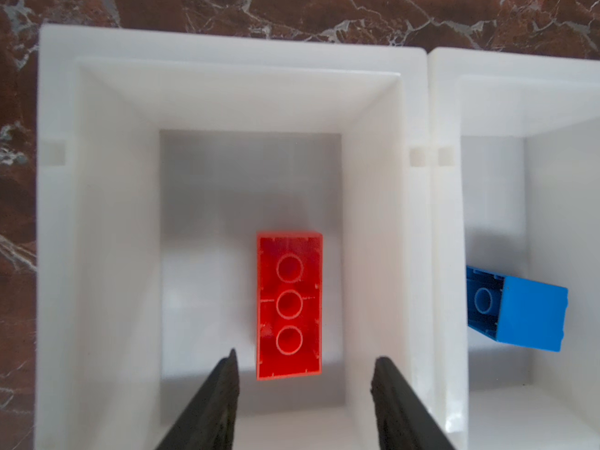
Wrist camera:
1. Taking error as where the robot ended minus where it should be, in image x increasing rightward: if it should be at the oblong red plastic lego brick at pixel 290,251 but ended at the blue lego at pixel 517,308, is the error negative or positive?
Positive
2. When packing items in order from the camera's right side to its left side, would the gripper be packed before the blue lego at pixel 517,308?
No
